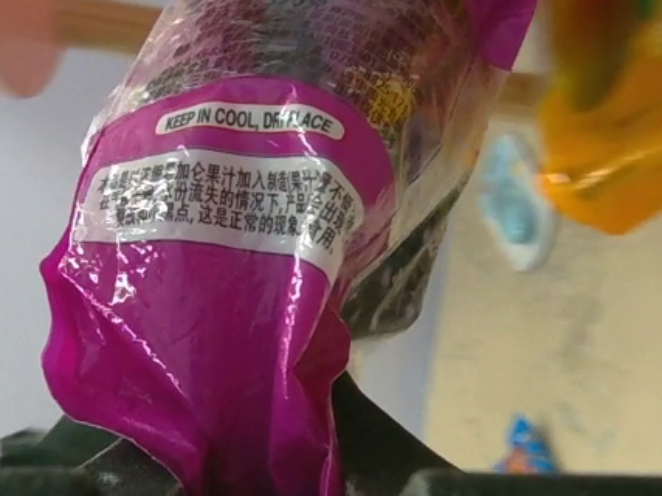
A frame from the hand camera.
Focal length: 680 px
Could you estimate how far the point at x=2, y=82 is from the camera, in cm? 28.5 centimetres
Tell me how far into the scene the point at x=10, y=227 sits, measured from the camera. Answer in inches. 27.3 inches
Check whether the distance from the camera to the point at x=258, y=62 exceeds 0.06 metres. yep
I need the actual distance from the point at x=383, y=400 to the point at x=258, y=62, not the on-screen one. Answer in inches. 26.2 inches
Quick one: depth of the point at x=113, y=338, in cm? 9.1 centimetres
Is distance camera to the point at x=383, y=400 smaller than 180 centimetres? yep
